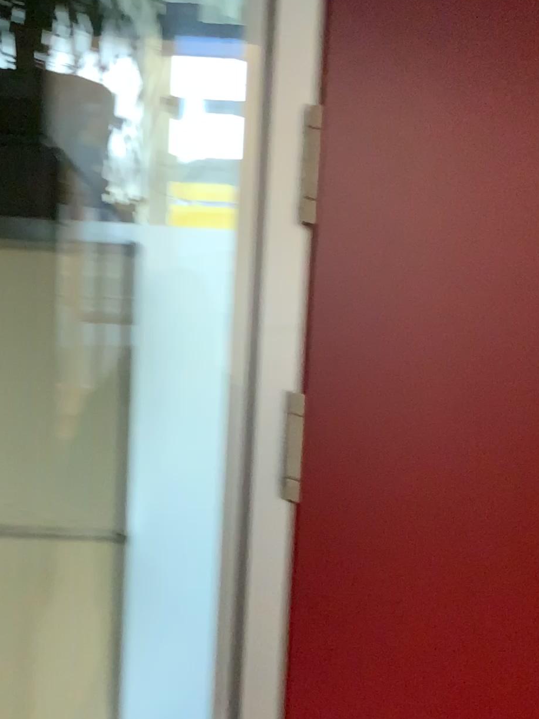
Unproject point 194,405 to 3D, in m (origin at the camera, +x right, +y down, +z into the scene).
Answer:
(-0.09, 0.05, 1.12)

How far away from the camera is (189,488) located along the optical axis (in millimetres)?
1119

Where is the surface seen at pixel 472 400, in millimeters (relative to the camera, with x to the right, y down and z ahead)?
(224, 46, 1046)

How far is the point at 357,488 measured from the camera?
3.43 ft

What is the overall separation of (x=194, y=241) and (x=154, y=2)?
42 centimetres

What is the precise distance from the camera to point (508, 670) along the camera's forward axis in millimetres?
1063

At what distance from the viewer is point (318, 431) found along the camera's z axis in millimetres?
1037

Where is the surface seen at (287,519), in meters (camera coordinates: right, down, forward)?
(0.02, 0.18, 1.03)

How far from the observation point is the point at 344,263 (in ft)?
3.39

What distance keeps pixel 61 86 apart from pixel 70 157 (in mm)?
92

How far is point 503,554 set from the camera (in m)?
1.06

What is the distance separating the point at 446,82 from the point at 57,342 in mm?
530

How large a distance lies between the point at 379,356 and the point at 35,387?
419 millimetres

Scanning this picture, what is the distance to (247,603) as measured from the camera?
1061 millimetres

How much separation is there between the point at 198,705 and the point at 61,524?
0.28 m

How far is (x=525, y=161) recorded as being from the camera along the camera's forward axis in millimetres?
1038

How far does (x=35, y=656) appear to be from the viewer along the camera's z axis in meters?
1.14

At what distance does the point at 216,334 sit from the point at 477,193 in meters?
0.33
